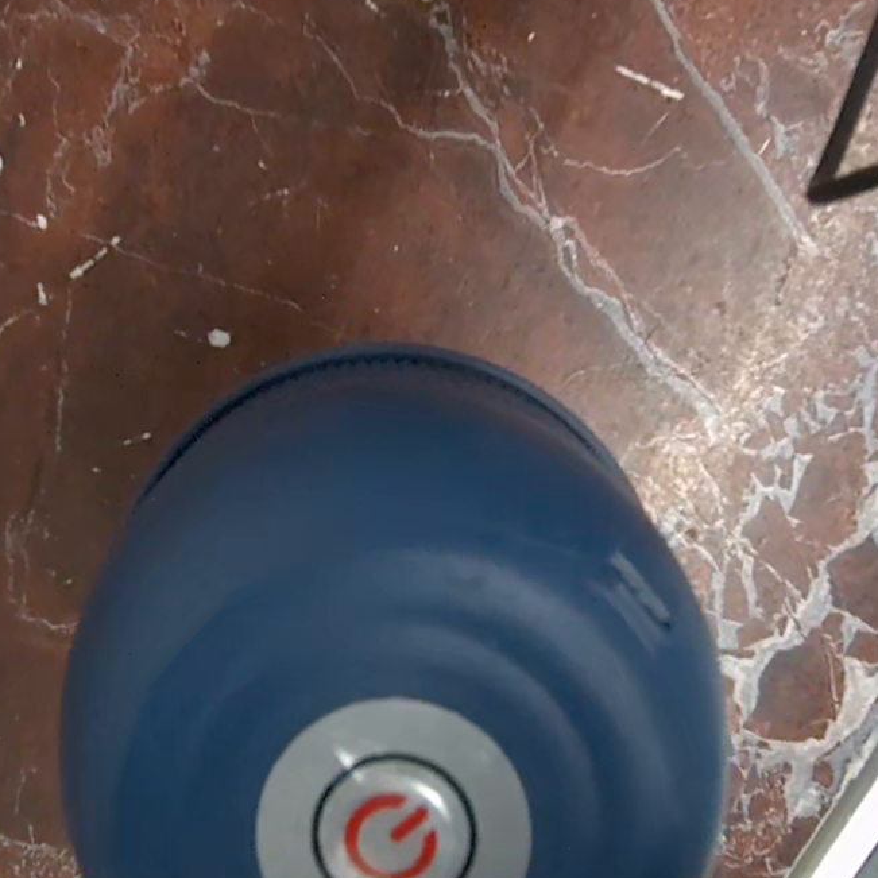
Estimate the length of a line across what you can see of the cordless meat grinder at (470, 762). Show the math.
True size ~ 7.6 cm
Edge pixels: (96, 589), (705, 872)
Size in pixels = sqrt((705 - 96)**2 + (872 - 589)**2) = 672 px
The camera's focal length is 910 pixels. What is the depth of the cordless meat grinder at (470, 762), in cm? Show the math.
Depth = focal length * true size / size in pixels = 910 * 7.6 / 672 = 10.3 cm
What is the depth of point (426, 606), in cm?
9.4
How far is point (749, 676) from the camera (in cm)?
21.4
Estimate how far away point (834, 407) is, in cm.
20.3
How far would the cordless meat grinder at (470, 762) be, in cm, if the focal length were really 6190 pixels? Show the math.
Depth = focal length * true size / size in pixels = 6190 * 7.6 / 672 = 70.0 cm
